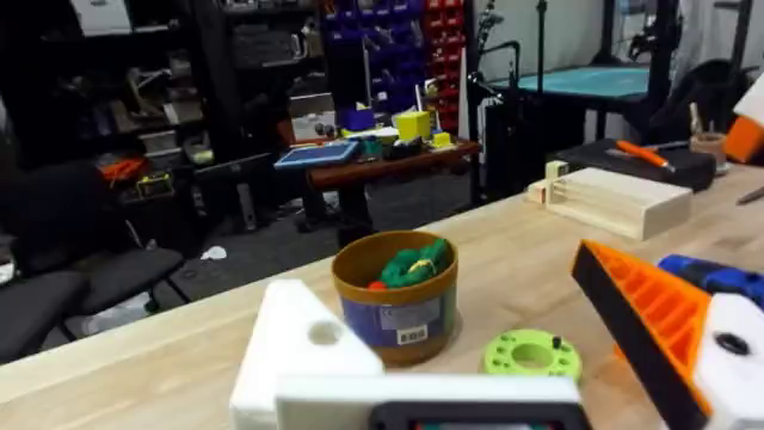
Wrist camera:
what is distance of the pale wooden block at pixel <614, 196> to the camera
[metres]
0.685 metres
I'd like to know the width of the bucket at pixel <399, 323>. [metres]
0.121 metres
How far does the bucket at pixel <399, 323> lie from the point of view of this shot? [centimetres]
42.6 centimetres
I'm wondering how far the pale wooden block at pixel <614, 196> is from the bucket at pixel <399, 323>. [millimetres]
457 millimetres
